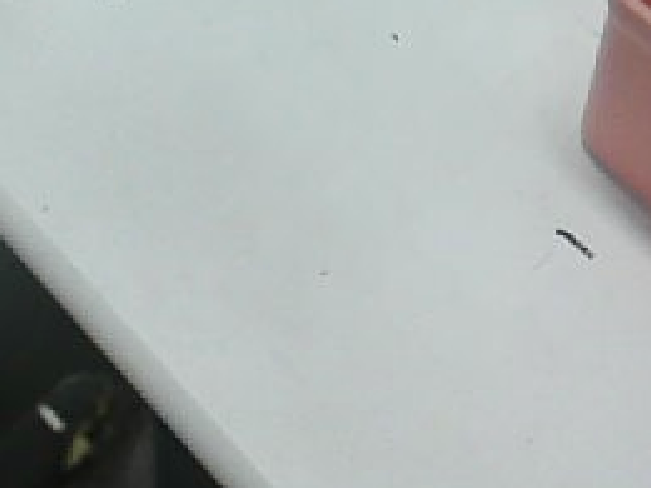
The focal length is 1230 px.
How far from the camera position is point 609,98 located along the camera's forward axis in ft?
1.289

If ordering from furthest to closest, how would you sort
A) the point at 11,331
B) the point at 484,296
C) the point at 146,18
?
the point at 11,331 > the point at 146,18 > the point at 484,296

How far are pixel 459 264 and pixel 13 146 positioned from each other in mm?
160

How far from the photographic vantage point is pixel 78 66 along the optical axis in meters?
0.447

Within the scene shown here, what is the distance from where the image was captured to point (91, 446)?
3.94 inches

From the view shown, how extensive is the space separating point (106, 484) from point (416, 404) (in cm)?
30.5

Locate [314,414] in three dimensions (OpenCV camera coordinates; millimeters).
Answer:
(-3, 54, 402)

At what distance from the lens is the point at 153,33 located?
453 mm

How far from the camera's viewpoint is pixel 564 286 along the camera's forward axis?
1.377 ft

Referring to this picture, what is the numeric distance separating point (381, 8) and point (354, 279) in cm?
10.9

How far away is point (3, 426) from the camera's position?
1.202 m

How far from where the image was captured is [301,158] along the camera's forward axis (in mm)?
435

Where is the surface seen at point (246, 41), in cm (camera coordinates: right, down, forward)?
(-2.9, -7.5, 45.3)

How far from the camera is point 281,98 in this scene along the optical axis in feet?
1.458

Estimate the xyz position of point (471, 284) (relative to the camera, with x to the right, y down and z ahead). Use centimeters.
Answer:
(5.0, 1.4, 41.9)

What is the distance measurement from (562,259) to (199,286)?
124 millimetres

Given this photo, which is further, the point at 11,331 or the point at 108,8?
the point at 11,331

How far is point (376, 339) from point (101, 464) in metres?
0.311

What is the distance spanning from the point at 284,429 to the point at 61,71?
0.502 ft

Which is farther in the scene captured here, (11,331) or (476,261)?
(11,331)

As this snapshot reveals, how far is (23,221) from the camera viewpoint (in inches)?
16.76

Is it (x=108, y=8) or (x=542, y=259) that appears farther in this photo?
(x=108, y=8)

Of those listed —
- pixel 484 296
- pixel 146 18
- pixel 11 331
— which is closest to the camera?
pixel 484 296
